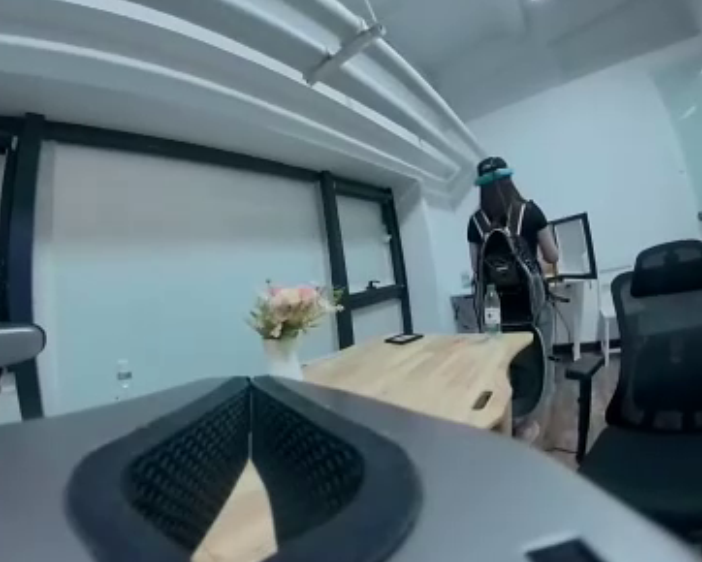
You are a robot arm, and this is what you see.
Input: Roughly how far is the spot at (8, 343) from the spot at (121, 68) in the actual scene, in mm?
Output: The straight-line distance between the spot at (8, 343) and the spot at (121, 68) is 1085 mm.
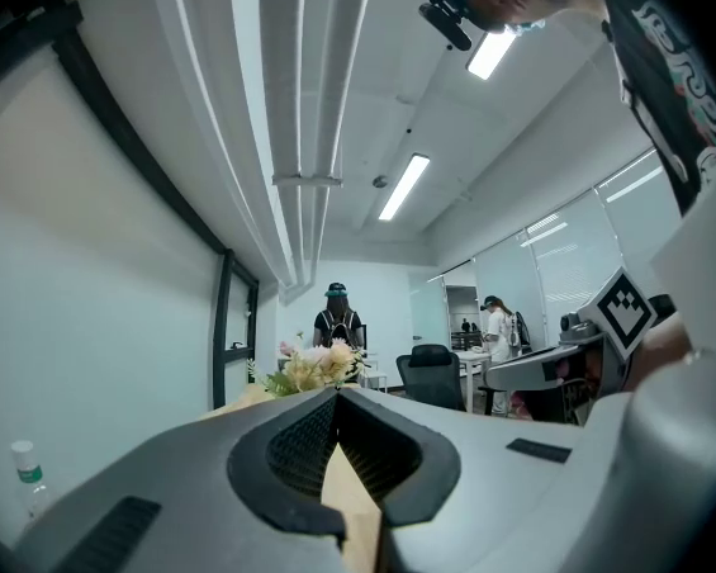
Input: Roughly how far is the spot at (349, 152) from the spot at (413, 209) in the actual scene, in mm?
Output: The straight-line distance between the spot at (349, 152) and the spot at (413, 209) is 1851 mm.
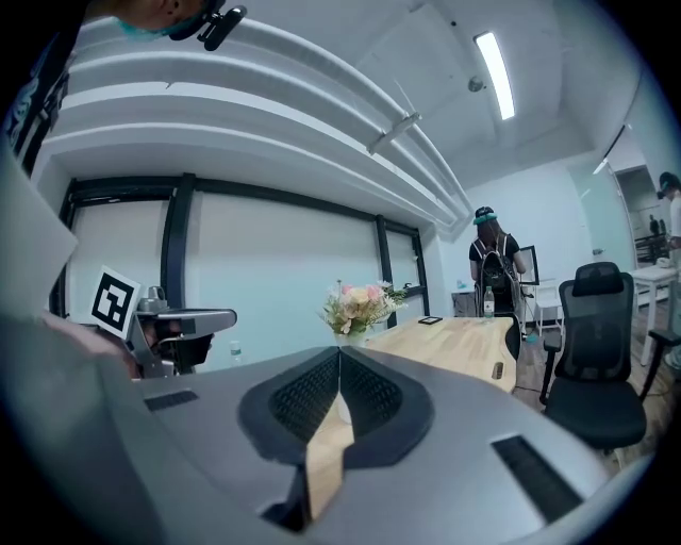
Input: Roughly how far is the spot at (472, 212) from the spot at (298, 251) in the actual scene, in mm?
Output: The straight-line distance between the spot at (472, 212) and the spot at (298, 251) is 2923 mm.
